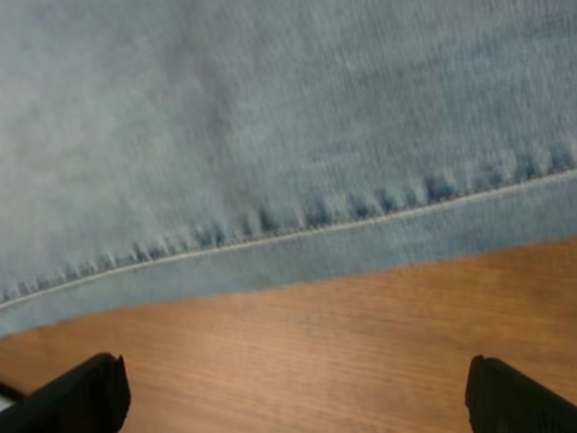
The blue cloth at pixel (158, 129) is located 13.8 cm from the end effector's fingertips.
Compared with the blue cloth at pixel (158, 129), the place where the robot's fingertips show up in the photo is lower.
